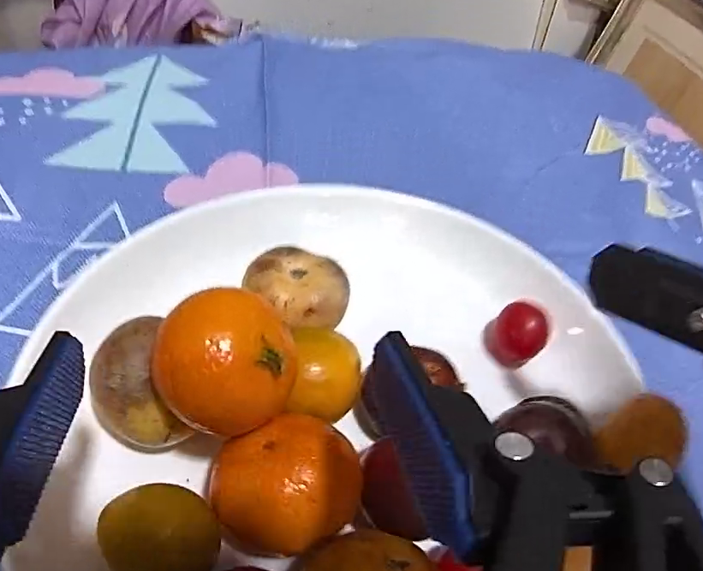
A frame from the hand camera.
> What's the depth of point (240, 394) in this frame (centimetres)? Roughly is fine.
Approximately 14 centimetres
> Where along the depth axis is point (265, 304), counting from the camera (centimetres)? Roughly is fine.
Approximately 16 centimetres
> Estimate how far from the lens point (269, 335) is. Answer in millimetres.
Approximately 149 millimetres
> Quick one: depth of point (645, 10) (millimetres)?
Approximately 1143 millimetres
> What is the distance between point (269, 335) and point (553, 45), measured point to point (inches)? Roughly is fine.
Approximately 61 inches
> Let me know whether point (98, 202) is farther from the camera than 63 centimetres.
No
